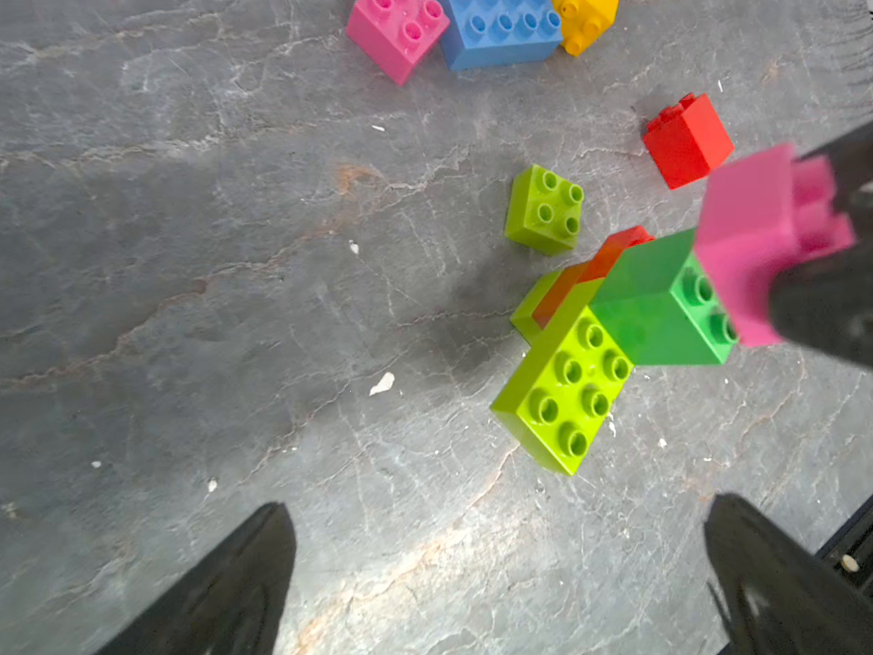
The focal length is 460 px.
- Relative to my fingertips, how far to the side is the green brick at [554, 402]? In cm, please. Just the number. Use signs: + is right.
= 2.1
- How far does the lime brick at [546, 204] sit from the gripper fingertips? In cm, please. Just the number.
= 14.4
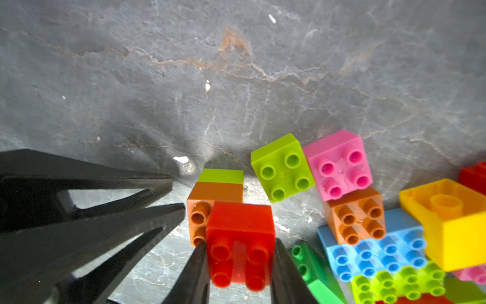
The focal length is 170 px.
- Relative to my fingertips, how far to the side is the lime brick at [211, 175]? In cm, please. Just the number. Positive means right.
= -2.0
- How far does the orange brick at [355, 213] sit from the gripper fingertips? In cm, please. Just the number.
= 8.1
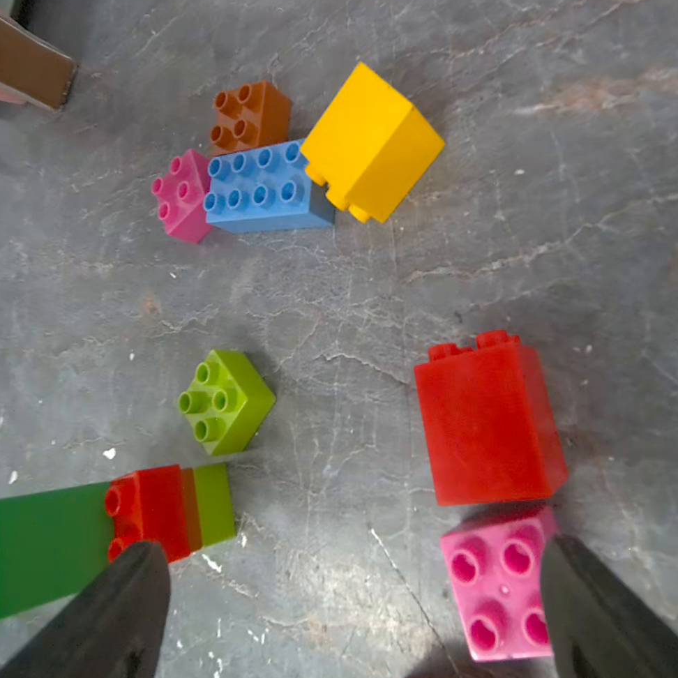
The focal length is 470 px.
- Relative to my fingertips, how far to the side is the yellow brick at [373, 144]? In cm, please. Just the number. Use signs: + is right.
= 0.6
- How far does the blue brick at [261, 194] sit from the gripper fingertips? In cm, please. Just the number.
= 15.2
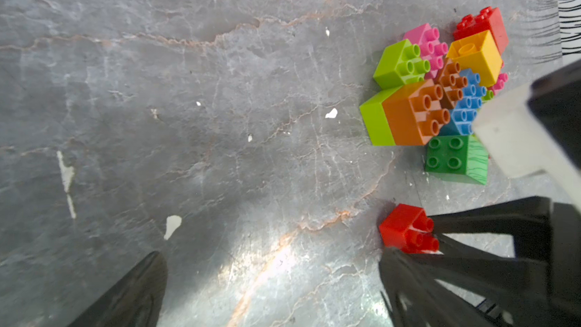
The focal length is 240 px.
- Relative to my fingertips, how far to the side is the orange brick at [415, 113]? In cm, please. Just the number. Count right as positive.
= 9.1
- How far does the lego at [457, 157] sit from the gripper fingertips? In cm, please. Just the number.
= 18.9
